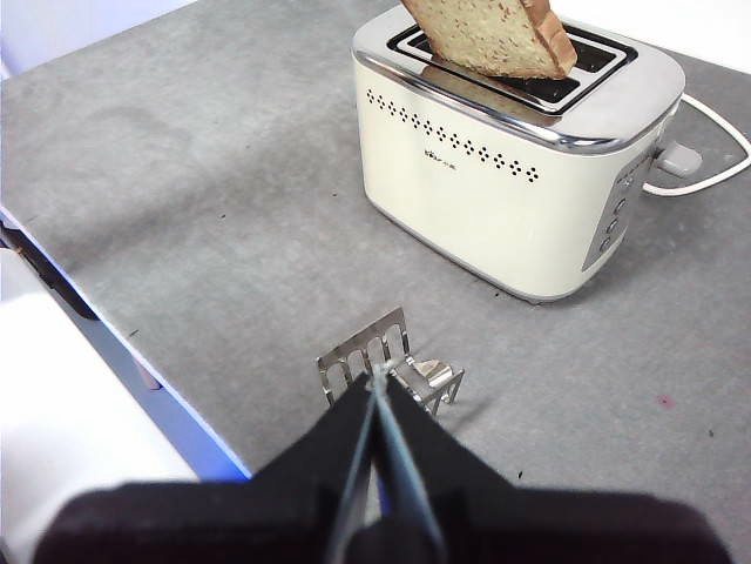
Would you say the grey lever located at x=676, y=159 sits to the left of the claw? Return JSON. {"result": false}
left or right: which way should the toaster move to be centred horizontally in the shot? Return JSON. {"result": "left"}
As seen in this image, should the gripper go up or down to move toward the grey lever? Return JSON. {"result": "up"}
